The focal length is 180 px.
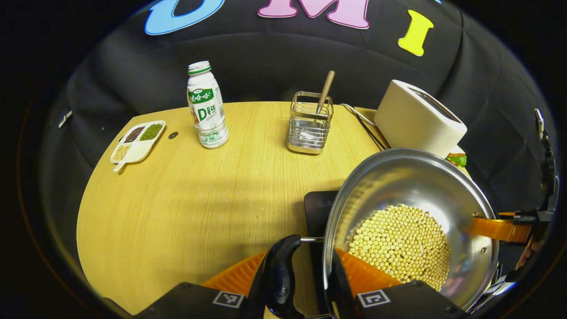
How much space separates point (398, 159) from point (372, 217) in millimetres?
89

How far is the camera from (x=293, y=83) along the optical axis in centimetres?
55.2

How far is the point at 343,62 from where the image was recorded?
19.15 inches

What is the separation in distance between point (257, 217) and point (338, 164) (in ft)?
0.637

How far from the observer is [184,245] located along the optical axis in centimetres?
20.2

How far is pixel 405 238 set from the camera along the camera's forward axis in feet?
0.523

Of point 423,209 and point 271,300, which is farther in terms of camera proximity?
point 423,209

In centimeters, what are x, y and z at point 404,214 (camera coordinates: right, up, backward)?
(16.7, -8.4, -18.7)

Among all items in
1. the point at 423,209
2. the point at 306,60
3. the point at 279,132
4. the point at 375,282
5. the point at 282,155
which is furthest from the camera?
the point at 306,60

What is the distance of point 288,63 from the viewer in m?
0.495

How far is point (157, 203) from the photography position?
0.249m

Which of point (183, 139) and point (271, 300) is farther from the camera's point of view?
point (183, 139)

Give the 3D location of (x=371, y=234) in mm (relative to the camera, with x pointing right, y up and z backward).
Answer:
(104, -101, -169)

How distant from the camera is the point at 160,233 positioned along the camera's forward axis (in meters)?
0.209

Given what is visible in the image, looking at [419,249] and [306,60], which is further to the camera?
[306,60]

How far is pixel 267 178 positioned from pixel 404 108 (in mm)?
335

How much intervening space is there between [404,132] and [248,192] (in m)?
0.347

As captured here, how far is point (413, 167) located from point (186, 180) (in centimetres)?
37.4

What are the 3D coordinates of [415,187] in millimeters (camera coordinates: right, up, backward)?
(188, -42, -193)

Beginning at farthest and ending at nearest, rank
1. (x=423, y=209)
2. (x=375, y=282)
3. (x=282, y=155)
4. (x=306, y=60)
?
(x=306, y=60) → (x=282, y=155) → (x=423, y=209) → (x=375, y=282)

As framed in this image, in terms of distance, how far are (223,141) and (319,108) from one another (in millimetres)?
215

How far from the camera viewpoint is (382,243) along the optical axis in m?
0.158

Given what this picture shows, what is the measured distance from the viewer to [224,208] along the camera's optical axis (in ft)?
0.838
